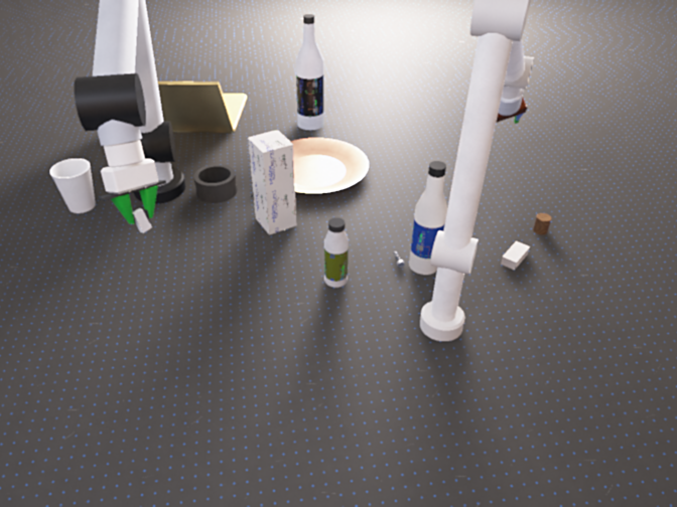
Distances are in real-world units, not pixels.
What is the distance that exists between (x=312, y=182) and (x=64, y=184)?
1.848ft

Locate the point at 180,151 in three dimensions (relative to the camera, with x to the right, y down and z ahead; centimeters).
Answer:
(-42.4, -27.4, 152.8)

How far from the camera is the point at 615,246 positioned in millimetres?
1228

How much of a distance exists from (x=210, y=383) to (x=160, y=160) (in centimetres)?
58.5

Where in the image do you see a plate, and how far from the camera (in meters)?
(326, 165), 1.468 meters

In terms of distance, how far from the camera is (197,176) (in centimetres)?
133.8

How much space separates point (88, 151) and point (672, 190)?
1473 mm

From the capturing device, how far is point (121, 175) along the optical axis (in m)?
1.01

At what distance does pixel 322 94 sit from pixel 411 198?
0.44 m

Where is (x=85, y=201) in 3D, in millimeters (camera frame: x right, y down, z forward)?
(-578, -118, 1288)

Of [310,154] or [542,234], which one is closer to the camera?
[542,234]

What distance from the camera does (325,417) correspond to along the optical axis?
88.6cm

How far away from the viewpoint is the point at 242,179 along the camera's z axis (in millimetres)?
1420

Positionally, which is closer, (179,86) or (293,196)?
(293,196)

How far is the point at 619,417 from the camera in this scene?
2.949 ft

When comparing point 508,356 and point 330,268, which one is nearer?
point 508,356

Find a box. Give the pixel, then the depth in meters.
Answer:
(273,181), 1.170 meters

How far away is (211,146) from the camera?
1.55 metres

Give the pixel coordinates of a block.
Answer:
[515,256]

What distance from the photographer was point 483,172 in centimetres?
83.7

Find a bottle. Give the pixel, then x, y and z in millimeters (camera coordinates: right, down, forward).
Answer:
(428,219), at (165, -62, 1068)
